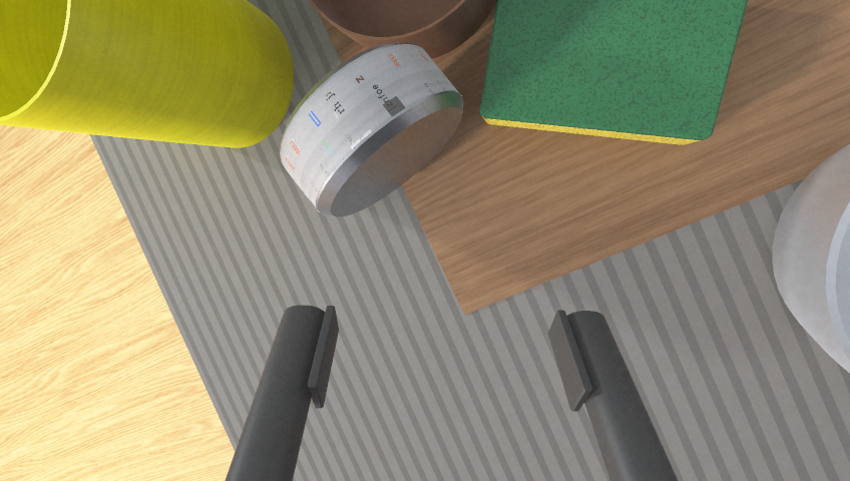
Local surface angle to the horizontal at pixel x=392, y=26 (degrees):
0 deg
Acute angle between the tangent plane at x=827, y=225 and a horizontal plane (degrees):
87 deg
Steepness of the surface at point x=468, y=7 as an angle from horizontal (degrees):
89 deg
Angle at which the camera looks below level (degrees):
73 deg
